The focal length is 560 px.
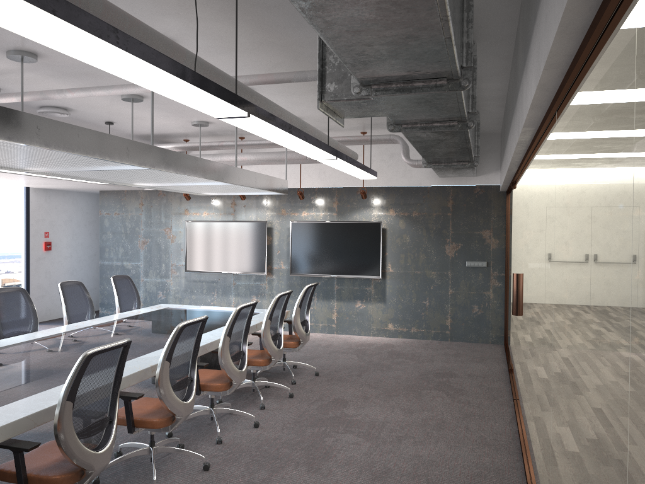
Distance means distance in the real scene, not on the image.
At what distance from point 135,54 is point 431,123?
2.84 meters

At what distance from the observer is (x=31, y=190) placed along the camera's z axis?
34.2ft

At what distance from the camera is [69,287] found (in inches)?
259

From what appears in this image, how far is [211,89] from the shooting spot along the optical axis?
2804 mm

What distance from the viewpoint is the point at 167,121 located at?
26.5 ft

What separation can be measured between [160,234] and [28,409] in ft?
24.9

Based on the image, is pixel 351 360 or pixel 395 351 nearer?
pixel 351 360

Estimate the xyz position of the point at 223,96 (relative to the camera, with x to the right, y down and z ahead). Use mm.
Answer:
(-519, -764, 2938)

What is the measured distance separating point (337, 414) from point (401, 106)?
307 centimetres

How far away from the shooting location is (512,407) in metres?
5.72

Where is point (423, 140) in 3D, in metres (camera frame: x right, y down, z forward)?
(0.99, -0.99, 5.45)

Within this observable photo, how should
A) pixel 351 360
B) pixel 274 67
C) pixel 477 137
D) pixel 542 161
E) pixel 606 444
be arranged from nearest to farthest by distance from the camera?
pixel 606 444
pixel 542 161
pixel 274 67
pixel 477 137
pixel 351 360

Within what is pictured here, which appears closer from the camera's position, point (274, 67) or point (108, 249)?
point (274, 67)

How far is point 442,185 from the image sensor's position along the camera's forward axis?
911 centimetres

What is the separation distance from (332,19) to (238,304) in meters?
8.26

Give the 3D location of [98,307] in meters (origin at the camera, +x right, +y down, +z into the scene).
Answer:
(-4.92, 1.45, 12.28)

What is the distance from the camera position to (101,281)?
433 inches

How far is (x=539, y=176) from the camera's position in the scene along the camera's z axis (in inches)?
144

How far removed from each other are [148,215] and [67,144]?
7.17 meters

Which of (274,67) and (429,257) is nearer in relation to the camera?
(274,67)

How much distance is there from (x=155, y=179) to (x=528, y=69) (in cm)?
410

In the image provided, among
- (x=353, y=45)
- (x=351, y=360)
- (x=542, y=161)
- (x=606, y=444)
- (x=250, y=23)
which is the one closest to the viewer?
(x=606, y=444)

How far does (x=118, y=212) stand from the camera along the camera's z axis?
35.6 feet
